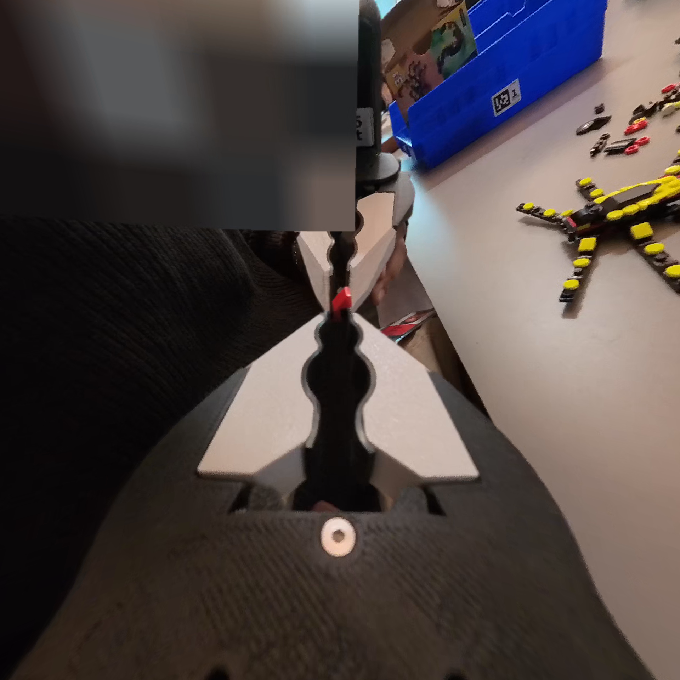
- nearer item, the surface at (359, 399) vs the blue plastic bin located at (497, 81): surface at (359, 399)
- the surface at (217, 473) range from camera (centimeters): 6.4
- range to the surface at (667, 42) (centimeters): 35.0
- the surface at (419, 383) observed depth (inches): 3.5
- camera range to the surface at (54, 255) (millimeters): 146
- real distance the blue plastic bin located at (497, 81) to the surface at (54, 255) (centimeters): 58.7
